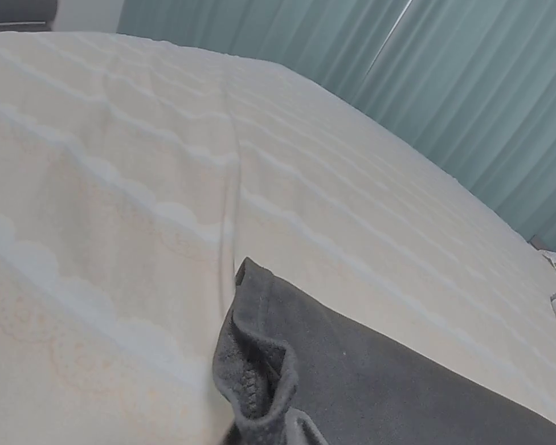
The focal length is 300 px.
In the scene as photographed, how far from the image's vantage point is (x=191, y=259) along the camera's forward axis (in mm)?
145

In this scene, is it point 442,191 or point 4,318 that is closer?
point 4,318

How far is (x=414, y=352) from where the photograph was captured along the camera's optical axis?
16.4 centimetres

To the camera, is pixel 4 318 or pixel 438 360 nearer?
pixel 4 318

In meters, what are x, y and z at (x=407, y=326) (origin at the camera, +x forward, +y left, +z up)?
(0.185, -0.090, -0.070)

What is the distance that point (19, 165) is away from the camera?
0.134 metres

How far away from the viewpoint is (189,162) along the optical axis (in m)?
0.215

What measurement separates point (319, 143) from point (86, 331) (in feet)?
1.244

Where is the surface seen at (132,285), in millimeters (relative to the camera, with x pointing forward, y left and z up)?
(118, 63, -26)

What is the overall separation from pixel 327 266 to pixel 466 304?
178 millimetres

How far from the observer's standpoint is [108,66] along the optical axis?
1.035 feet

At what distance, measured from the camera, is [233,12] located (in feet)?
4.719

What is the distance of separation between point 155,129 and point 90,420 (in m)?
0.221

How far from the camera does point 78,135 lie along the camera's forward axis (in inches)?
7.12

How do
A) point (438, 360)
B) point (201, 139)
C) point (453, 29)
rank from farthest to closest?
point (453, 29), point (201, 139), point (438, 360)

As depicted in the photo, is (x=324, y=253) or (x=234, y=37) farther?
(x=234, y=37)

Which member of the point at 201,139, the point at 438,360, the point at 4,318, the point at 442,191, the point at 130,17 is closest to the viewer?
the point at 4,318

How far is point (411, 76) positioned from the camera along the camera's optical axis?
4.303 ft

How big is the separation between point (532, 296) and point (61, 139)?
0.718 meters

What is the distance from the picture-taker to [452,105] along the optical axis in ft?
4.253

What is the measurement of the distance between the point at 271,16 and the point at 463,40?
949 mm

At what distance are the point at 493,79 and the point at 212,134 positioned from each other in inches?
61.06

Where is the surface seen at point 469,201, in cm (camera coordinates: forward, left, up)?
(84.7, -60.6, 8.1)
